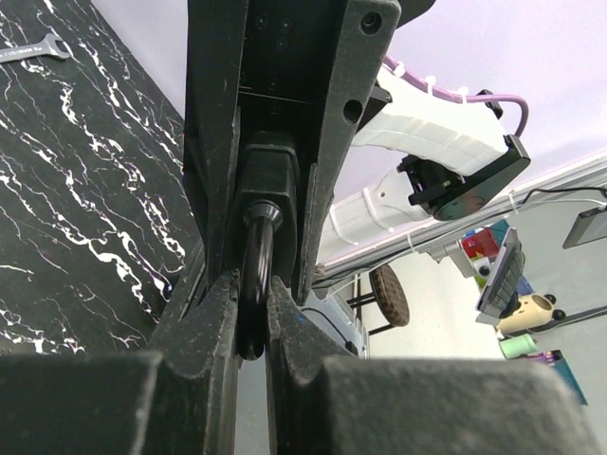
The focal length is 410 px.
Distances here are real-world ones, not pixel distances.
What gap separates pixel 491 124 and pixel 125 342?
453 millimetres

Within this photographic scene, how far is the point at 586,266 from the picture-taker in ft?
9.984

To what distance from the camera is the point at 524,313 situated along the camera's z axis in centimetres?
281.2

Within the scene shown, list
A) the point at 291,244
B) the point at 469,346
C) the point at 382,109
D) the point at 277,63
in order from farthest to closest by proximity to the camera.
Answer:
the point at 469,346
the point at 382,109
the point at 277,63
the point at 291,244

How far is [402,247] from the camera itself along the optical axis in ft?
2.973

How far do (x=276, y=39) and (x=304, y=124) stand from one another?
3.8 centimetres

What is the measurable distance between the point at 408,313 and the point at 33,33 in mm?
1900

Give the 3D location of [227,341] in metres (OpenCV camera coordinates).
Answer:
(-0.016, 0.024, 0.085)

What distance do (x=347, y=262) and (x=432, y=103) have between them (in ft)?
2.021

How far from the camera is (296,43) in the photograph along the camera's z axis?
169 mm

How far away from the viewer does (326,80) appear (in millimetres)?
164

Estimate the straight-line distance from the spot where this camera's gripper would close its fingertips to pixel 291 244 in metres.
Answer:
0.020

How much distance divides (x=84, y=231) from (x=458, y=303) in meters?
2.739

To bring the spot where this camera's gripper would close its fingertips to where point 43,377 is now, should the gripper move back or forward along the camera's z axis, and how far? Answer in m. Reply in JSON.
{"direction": "back", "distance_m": 0.118}

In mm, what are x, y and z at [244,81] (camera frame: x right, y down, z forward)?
(-26, -63, 177)

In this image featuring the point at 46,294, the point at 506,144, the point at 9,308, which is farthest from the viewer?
the point at 506,144

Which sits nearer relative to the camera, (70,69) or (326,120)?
(326,120)

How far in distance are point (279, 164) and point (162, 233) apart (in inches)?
18.69

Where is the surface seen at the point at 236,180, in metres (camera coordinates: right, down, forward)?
(-0.027, -0.019, 0.162)

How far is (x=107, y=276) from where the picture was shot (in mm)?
468

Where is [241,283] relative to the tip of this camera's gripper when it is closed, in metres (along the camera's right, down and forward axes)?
(0.000, -0.002, -0.024)

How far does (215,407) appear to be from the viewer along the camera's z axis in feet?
0.157

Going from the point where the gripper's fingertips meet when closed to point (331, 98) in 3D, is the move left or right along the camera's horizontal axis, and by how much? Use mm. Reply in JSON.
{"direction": "right", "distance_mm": 30}

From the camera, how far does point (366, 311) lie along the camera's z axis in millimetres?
2620

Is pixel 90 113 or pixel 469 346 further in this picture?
pixel 469 346

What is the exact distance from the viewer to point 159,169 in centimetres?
64.3

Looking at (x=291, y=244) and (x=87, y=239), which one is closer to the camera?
(x=291, y=244)
